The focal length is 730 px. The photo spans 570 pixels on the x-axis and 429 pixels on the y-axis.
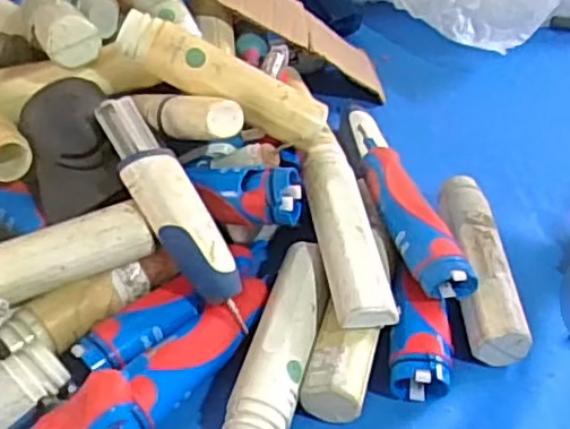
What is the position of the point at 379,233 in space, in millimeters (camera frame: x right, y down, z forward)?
(61, 12, 466)

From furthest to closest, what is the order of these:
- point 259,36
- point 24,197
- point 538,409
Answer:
point 259,36 > point 24,197 > point 538,409

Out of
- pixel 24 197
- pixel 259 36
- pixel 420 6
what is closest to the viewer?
pixel 24 197

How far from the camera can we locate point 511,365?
429 mm

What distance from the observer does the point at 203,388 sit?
408 millimetres

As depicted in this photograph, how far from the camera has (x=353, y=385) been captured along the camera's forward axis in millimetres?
388

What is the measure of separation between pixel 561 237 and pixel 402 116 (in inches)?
7.02

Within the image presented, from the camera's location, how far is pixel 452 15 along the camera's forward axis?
0.662 meters

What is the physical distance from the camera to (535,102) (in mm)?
642

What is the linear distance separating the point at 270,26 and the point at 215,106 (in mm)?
166

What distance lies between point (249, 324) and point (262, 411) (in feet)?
0.209

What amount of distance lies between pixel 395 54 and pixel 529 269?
27.0cm

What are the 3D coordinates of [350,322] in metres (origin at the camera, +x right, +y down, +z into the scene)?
(0.036, 0.060, 0.402)

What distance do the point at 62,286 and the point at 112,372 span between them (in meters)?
0.081

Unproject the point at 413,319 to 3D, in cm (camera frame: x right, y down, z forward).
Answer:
(7.6, 6.2, 42.8)

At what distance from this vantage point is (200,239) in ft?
1.369

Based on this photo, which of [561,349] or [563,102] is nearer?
[561,349]

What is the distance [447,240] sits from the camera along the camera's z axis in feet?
1.443

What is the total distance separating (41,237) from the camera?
41.0 centimetres

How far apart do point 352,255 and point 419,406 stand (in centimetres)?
9.3

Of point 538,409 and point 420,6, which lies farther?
point 420,6

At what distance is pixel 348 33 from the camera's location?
2.279 feet

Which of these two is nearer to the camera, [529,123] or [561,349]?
[561,349]
